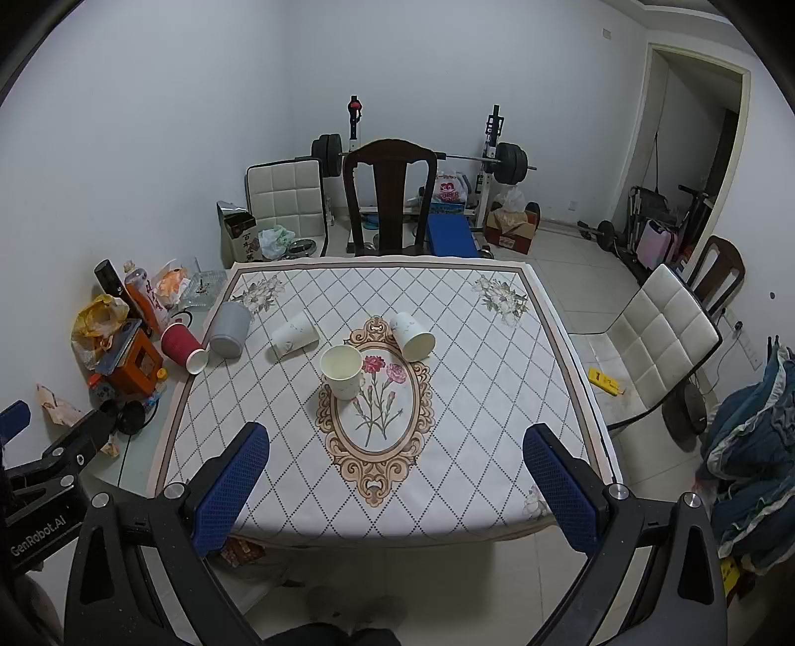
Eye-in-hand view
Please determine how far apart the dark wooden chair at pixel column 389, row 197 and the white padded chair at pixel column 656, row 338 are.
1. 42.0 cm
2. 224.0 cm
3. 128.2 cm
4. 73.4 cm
3
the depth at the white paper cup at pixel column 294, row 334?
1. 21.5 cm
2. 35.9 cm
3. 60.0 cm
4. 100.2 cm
3
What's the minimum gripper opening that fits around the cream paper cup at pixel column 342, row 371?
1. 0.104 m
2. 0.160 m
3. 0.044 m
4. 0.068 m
4
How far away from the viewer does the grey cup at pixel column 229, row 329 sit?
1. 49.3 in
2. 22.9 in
2
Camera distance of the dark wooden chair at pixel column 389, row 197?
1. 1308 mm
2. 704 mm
1
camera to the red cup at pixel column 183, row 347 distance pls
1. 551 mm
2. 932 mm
1
